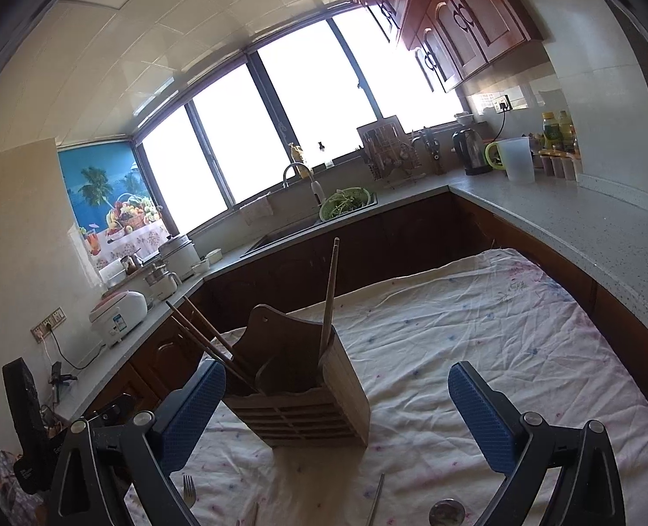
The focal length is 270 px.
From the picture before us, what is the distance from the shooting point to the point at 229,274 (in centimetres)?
144.2

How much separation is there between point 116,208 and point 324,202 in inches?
65.15

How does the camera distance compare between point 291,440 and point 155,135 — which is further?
point 155,135

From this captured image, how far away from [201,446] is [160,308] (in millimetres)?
1150

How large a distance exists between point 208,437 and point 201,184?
212.7cm

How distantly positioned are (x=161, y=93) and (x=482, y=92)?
7.872 ft

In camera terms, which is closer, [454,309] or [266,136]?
[454,309]

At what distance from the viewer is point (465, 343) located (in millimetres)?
333

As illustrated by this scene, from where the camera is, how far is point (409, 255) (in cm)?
124.6

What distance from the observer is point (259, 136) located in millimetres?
1857

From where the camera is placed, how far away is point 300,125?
1.768 metres

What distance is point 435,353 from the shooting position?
1.127 ft

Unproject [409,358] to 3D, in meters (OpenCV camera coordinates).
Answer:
(0.125, 0.139, 0.361)

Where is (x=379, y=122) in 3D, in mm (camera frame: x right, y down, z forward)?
(321, -845, 1423)

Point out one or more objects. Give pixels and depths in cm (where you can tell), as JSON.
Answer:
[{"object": "holder", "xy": [303, 399], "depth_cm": 23.6}, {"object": "standing sticks", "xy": [329, 303], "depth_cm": 24.9}, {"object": "metal spoon", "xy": [446, 516]}, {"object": "fork", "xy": [189, 490], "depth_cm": 24.8}]

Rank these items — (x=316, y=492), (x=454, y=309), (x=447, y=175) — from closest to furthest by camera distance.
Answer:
1. (x=316, y=492)
2. (x=454, y=309)
3. (x=447, y=175)

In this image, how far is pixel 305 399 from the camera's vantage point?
0.236m

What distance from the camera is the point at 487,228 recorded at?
768 mm
